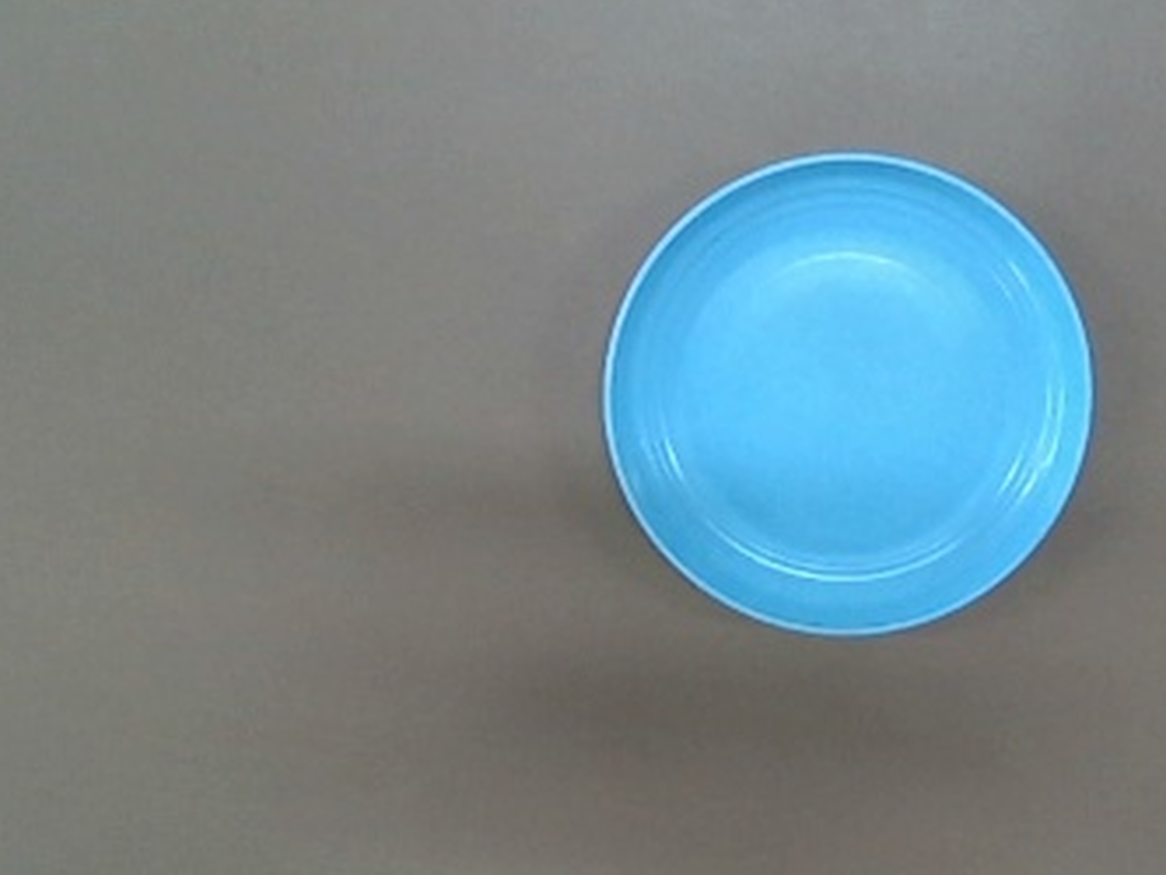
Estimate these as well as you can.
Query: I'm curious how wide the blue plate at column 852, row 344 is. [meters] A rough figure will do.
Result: About 0.20 meters
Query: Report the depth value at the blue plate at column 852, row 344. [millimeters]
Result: About 564 millimeters
